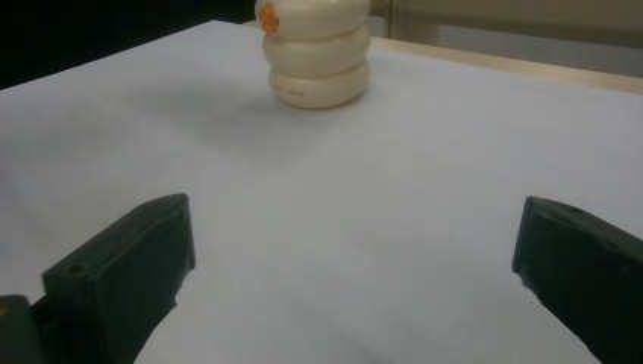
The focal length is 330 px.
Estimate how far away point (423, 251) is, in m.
0.190
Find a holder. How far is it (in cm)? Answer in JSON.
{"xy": [317, 56], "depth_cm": 28.6}
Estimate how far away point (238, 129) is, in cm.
30.7
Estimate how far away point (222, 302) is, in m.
0.175
